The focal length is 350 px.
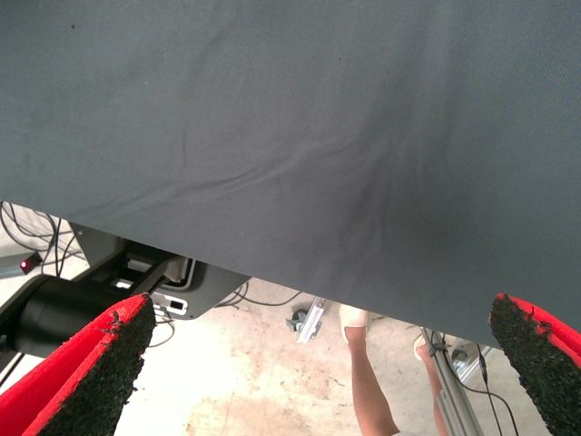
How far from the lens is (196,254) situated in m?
0.303

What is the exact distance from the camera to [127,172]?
27.0 cm

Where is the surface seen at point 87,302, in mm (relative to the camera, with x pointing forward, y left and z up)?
(559, 331, -126)

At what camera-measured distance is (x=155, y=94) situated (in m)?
0.243

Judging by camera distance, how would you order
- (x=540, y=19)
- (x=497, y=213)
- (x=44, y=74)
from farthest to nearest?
(x=497, y=213) → (x=44, y=74) → (x=540, y=19)

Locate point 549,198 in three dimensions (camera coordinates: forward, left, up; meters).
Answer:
(0.267, -0.198, 0.020)

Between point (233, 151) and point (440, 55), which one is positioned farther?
point (233, 151)

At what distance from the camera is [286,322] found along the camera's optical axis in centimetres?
154.1

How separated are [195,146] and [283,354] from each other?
5.003 feet

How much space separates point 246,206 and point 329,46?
13.0cm

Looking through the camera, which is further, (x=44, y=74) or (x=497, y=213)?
(x=497, y=213)

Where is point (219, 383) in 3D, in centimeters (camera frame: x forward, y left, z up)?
(172.4, 36.5, -78.8)

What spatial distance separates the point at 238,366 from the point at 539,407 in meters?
1.741

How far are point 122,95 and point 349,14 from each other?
0.164 meters

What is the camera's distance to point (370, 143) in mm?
254

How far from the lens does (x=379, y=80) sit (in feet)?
0.768

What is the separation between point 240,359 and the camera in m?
1.647

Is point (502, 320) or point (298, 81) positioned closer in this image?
point (502, 320)

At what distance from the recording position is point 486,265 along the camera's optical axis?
0.296 meters

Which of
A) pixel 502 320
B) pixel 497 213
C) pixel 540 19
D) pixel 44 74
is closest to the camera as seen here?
pixel 502 320

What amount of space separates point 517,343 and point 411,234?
20.5cm

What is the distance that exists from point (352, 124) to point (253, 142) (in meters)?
0.072

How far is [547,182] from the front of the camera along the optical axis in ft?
0.856
